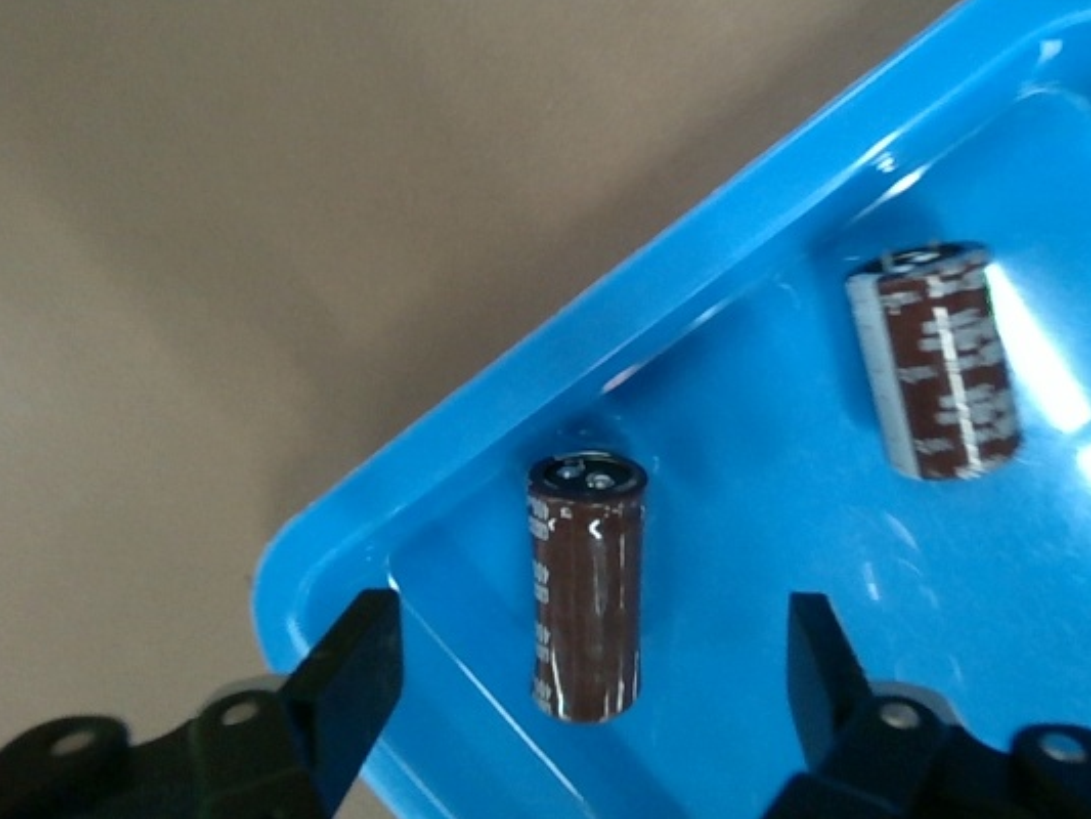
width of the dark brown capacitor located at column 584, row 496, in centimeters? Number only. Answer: 2.5
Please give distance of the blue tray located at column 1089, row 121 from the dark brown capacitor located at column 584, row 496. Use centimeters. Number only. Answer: 13.9
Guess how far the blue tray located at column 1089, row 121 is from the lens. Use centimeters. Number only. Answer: 17.2
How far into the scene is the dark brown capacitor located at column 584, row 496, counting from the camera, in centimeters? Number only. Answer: 18.1
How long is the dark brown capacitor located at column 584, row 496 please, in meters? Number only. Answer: 0.066
